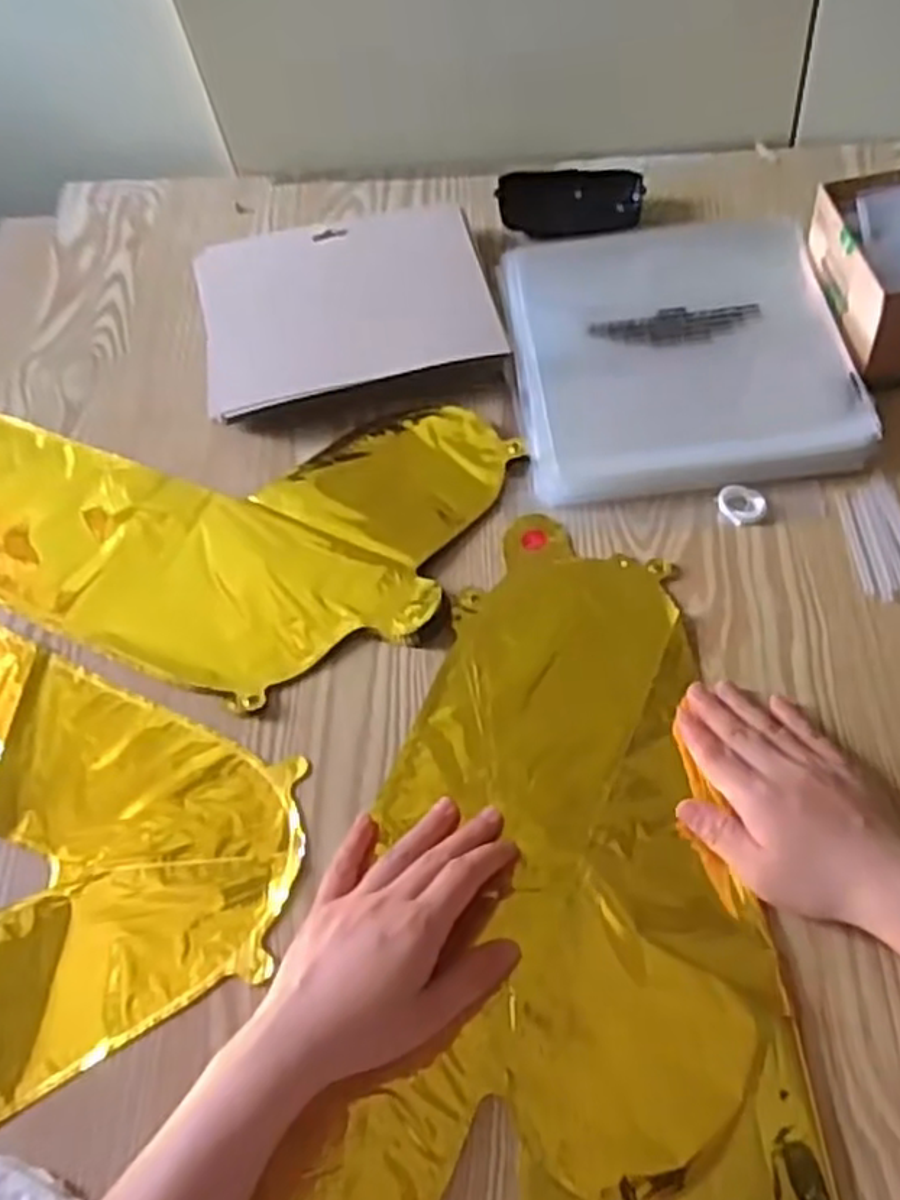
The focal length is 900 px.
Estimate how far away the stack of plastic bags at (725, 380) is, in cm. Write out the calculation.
Edge pixels: (519, 420), (859, 375)
Real span ≈ 22.9 cm
Span in the image = √((859 − 519)² + (420 − 375)²) = 343 px
Distance from the camera = focal length × real span ÷ span in the image = 900 × 22.9 ÷ 343 = 60.1 cm
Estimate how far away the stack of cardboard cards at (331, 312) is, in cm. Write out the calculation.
Edge pixels: (205, 342), (486, 276)
Real span ≈ 20.1 cm
Span in the image = √((486 − 205)² + (342 − 276)²) = 289 px
Distance from the camera = focal length × real span ÷ span in the image = 900 × 20.1 ÷ 289 = 62.6 cm
